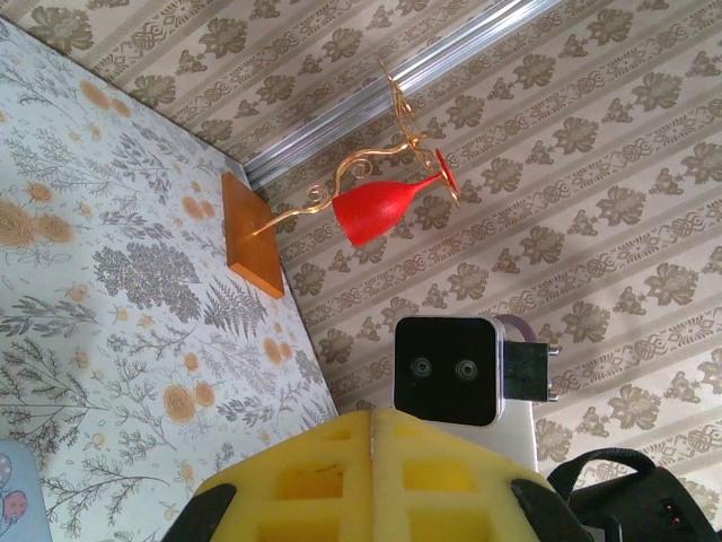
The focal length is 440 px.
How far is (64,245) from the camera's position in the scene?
40.6cm

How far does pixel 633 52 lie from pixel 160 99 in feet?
2.532

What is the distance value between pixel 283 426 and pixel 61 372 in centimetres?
30.3

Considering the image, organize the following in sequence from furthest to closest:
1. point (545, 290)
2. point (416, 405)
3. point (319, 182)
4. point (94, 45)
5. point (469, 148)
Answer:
point (319, 182) > point (469, 148) > point (545, 290) > point (94, 45) > point (416, 405)

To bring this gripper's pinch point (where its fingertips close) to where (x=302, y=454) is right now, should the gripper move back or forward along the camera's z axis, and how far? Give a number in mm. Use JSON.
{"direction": "back", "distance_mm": 21}

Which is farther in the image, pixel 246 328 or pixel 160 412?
pixel 246 328

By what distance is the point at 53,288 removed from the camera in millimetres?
374

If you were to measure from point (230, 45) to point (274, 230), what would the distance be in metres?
0.357

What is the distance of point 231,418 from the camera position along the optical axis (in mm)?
501

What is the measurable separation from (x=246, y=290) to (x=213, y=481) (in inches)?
24.55

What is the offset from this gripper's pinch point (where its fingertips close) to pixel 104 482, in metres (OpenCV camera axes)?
(-0.203, 0.128, 0.241)

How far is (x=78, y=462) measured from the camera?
0.325 metres

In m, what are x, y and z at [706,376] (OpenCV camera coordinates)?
(0.496, 0.152, 0.631)

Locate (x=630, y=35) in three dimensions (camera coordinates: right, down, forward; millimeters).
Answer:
(446, -397, 732)

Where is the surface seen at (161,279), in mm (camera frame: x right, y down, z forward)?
(-235, 9, 507)

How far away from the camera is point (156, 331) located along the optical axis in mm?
459

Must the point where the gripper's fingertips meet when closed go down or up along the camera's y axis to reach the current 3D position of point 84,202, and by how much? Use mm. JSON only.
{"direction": "up", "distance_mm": 106}

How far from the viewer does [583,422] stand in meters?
0.673

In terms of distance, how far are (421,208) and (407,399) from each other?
2.169 ft

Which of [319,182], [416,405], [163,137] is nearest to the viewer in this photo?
[416,405]

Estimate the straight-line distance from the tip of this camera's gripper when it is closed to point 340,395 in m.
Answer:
0.739

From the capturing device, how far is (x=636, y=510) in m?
0.193

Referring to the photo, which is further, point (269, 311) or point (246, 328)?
point (269, 311)

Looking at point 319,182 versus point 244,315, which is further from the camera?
point 319,182

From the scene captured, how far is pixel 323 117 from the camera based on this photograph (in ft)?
2.818

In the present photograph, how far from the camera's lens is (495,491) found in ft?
0.198

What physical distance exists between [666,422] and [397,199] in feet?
1.683
